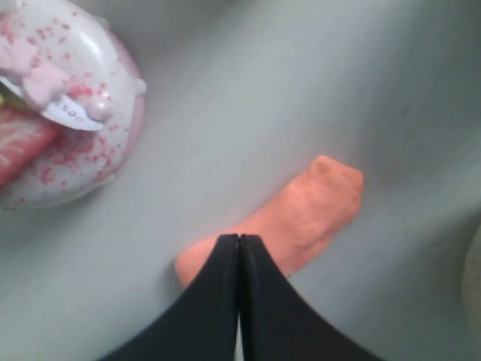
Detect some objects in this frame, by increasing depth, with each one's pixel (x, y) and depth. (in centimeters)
beige round object: [471, 282]; 14.3 cm
orange clay piece: [301, 221]; 14.6 cm

